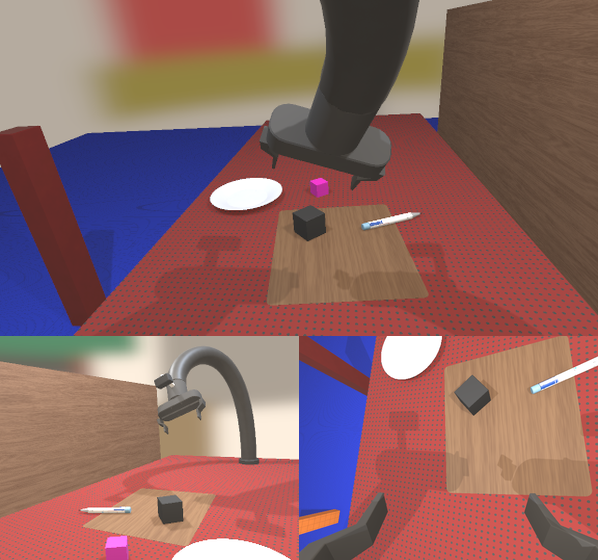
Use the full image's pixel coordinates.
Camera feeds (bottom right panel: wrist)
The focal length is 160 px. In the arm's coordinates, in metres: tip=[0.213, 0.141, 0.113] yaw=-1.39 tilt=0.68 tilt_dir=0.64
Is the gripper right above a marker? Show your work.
Marker: at (565, 375)
Spot straight below the gripper: (488, 482)
Gap right in the image ≈ 0.144 m
Gap up in the image ≈ 0.193 m
Image right, in the arm's axes = (cos(yaw), sin(yaw)) = (cos(-1.39), sin(-1.39)) = (0.180, -0.984)
Image up, in the arm's axes = (-sin(yaw), cos(yaw)) = (0.984, 0.180)
Move = gap right × image right + gap up × image up = 0.144 × (0.180, -0.984) + 0.193 × (0.984, 0.180) = (0.216, -0.107) m
New position = tip + move = (0.213, 0.141) + (0.216, -0.107) = (0.429, 0.034) m
Length of the move = √(0.216² + (-0.107)²) = 0.241 m
Lined up (within 0.02 m)? 0.241 ≥ 0.02, so no
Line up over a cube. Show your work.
Cube: at (473, 395)
Spot straight below the gripper: (488, 482)
Gap right in the image ≈ -0.015 m
Gap up in the image ≈ 0.168 m
Image right, in the arm's axes = (cos(yaw), sin(yaw)) = (cos(-1.39), sin(-1.39)) = (0.180, -0.984)
Image up, in the arm's axes = (-sin(yaw), cos(yaw)) = (0.984, 0.180)
Move = gap right × image right + gap up × image up = -0.015 × (0.180, -0.984) + 0.168 × (0.984, 0.180) = (0.163, 0.045) m
New position = tip + move = (0.213, 0.141) + (0.163, 0.045) = (0.376, 0.186) m
Length of the move = √(0.163² + 0.045²) = 0.169 m
Lined up already (within 0.02 m)? 0.169 ≥ 0.02, so no
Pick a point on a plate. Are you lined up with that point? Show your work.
Plate: at (408, 354)
Spot straight below the gripper: (488, 482)
Gap right in the image ≈ -0.199 m
Gap up in the image ≈ 0.340 m
Image right, in the arm's axes = (cos(yaw), sin(yaw)) = (cos(-1.39), sin(-1.39)) = (0.180, -0.984)
Image up, in the arm's axes = (-sin(yaw), cos(yaw)) = (0.984, 0.180)
Move = gap right × image right + gap up × image up = -0.199 × (0.180, -0.984) + 0.340 × (0.984, 0.180) = (0.299, 0.257) m
New position = tip + move = (0.213, 0.141) + (0.299, 0.257) = (0.512, 0.398) m
Length of the move = √(0.299² + 0.257²) = 0.394 m
Lined up (within 0.02 m)? 0.394 ≥ 0.02, so no
